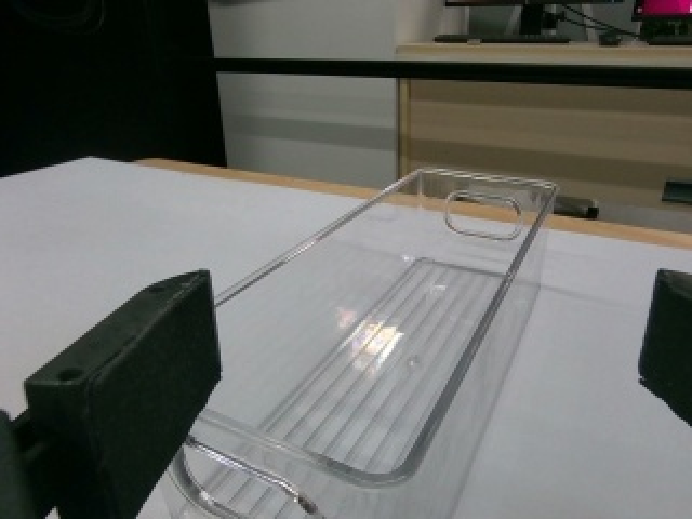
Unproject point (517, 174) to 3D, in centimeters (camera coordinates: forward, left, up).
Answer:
(141.1, -53.4, 26.5)

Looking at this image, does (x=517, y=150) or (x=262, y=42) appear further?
(x=262, y=42)

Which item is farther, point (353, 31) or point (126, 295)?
point (353, 31)

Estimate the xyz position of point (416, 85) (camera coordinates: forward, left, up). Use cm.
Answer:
(145.8, -22.3, 54.7)

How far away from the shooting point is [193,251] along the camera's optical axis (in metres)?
0.400

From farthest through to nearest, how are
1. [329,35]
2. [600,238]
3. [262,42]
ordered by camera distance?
[262,42] → [329,35] → [600,238]

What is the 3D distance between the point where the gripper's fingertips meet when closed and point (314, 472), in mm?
52

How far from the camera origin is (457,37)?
1511 mm

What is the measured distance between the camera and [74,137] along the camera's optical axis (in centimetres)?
148.9

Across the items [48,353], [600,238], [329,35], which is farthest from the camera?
[329,35]

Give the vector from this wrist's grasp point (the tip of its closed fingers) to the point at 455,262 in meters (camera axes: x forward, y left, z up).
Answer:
(0.242, -0.065, 0.004)

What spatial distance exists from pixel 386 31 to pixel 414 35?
0.456 feet

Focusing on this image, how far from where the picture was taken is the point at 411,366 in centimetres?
24.9

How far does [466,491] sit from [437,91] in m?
1.413

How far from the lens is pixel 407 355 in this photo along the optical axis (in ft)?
0.841

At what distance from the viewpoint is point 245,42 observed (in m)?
1.674

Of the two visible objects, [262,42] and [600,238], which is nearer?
[600,238]

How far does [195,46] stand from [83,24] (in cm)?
30.3

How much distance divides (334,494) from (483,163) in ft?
4.781

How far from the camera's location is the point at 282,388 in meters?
0.229

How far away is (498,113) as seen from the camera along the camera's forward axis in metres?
1.361

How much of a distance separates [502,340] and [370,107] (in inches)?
57.40

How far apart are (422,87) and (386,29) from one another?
203 mm

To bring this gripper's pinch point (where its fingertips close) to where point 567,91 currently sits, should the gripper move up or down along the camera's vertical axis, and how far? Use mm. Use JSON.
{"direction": "up", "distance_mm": 470}

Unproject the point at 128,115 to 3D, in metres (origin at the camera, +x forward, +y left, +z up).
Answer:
(1.550, 0.683, 0.457)

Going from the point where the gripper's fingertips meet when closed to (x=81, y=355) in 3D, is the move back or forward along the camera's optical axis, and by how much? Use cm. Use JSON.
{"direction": "back", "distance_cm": 4.5}

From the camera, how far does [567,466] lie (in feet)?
0.607
